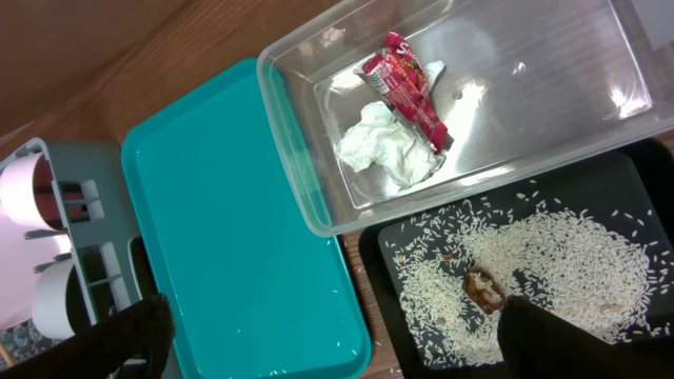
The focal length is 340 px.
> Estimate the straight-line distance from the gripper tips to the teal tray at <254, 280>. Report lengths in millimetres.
About 387 millimeters straight-line.
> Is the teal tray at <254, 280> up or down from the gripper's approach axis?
For pointing at the teal tray at <254, 280>, the required vertical shift in the gripper's own frame is down.
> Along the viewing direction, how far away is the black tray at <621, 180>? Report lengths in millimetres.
It's 299 millimeters away.
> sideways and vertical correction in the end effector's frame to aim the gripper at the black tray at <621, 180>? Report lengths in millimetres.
It's 253 millimeters to the right and 47 millimeters down in the gripper's frame.
